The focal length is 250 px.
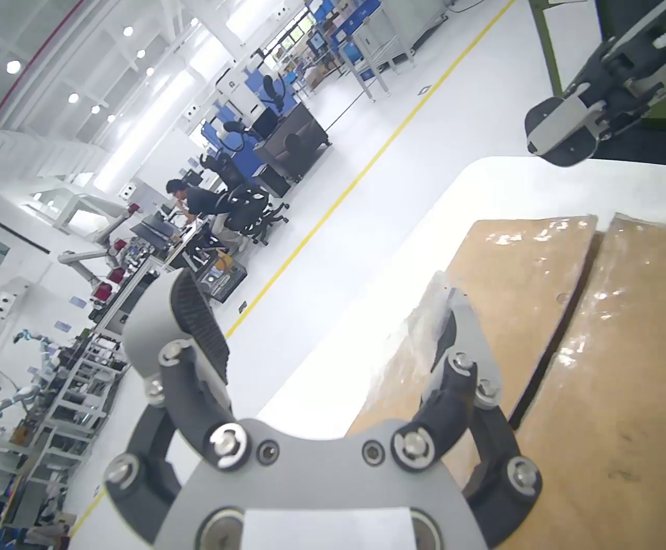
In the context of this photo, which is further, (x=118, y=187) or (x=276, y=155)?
(x=118, y=187)

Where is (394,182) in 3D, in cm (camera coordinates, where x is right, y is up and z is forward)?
(53.8, 74.0, 192.3)

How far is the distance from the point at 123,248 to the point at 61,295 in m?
3.865

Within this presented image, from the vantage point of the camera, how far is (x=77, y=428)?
3.359m

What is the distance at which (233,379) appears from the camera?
1888 mm

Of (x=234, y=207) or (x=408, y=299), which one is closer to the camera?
(x=408, y=299)

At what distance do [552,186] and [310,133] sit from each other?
135.74 inches

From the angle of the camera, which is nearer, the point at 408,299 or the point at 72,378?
the point at 408,299

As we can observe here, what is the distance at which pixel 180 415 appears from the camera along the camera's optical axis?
2.63 inches

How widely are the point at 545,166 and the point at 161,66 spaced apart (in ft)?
26.249

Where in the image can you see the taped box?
[572,339]

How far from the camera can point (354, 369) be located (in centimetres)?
50.1

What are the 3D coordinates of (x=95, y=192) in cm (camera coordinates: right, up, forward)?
(-545.0, 200.8, 559.7)

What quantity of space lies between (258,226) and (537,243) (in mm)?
3020

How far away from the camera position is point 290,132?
3210 millimetres

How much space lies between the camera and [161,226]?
3.007 metres

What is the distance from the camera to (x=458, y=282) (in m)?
0.267

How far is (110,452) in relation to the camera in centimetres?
273.1
